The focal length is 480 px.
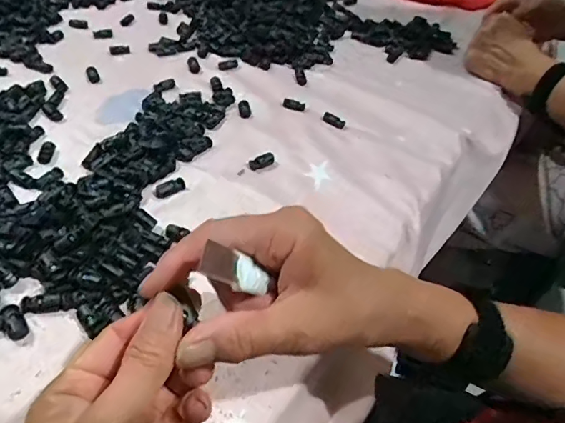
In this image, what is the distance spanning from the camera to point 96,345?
0.226 metres

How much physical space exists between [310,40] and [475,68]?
0.774ft

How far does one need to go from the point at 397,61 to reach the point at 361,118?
0.183 m

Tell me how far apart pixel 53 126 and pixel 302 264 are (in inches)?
15.70

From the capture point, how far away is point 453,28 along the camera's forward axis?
744mm

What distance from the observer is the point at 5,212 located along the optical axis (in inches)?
16.07

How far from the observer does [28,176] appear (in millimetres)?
453

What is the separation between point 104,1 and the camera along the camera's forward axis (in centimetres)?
75.9

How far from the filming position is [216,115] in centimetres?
54.8

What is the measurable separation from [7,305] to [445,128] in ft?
1.534

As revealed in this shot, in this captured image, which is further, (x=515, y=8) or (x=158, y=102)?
(x=515, y=8)

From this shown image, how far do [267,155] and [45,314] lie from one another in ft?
0.829

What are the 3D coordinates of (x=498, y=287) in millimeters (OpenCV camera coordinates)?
(330, 116, 725)

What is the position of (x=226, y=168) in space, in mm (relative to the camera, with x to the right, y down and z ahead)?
(-57, -43, 485)

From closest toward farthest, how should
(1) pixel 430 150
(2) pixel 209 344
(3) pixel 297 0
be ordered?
(2) pixel 209 344
(1) pixel 430 150
(3) pixel 297 0

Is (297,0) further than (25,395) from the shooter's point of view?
Yes

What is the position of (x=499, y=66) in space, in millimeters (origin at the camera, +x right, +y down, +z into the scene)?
(287, -192, 628)

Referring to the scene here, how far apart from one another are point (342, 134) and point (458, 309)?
0.300m

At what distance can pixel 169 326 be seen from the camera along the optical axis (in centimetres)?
21.8

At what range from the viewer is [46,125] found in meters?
0.516

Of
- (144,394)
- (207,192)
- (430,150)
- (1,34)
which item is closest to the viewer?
(144,394)

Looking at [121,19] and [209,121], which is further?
[121,19]

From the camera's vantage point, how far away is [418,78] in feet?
2.156
